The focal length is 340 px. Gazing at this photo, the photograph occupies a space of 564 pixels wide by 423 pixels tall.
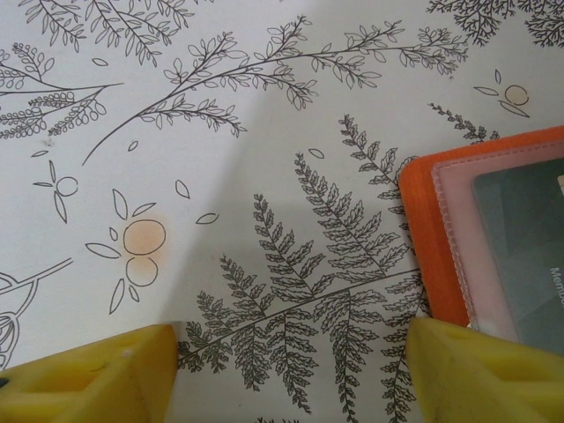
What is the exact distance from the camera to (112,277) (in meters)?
0.10

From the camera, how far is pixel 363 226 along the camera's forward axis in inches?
4.03

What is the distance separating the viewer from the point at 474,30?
0.12 meters

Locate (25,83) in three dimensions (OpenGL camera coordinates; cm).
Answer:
(-8.8, 4.3, -11.5)

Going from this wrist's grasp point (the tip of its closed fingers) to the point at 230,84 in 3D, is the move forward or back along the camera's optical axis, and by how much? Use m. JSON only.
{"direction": "forward", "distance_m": 0.019}

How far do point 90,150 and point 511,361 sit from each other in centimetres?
12.7

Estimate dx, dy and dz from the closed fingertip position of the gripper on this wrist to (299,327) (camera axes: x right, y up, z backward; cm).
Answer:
(0.2, 0.2, -0.3)

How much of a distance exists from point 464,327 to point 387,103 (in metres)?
0.07

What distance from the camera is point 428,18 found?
4.61 inches

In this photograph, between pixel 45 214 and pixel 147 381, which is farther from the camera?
pixel 45 214

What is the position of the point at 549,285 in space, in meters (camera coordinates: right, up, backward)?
(0.067, -0.019, -0.086)

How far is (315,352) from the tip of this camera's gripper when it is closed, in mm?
8

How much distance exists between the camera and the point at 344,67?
0.11 m

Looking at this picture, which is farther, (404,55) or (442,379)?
(404,55)

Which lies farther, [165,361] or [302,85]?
[302,85]

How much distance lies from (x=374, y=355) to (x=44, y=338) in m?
0.09

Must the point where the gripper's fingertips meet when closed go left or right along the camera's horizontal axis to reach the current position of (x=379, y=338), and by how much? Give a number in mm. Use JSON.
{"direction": "right", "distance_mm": 25}

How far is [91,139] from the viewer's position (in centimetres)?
11.0

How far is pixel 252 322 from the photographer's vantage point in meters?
0.10

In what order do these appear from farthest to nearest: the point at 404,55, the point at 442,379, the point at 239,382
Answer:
the point at 404,55 > the point at 239,382 > the point at 442,379

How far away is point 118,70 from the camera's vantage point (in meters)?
0.12

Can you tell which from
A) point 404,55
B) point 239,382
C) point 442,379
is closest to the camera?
point 442,379

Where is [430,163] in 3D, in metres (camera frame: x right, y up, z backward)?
(0.041, 0.014, -0.097)

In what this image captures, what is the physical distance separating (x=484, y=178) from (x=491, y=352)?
46 millimetres

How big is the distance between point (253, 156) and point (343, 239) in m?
0.04

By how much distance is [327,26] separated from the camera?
11.7cm

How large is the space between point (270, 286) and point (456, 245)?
0.05 metres
